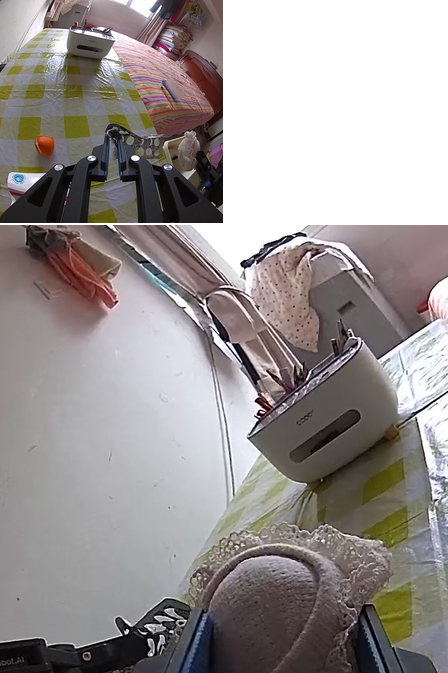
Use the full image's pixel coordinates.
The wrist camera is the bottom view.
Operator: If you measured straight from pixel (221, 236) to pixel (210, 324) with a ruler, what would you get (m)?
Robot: 1.18 metres
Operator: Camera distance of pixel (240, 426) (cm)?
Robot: 163 centimetres
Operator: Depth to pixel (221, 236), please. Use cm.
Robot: 270 centimetres
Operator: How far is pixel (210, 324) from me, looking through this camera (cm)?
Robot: 188 centimetres
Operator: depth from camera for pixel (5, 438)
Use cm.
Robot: 91 centimetres
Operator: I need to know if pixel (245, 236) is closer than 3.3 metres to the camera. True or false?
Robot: True
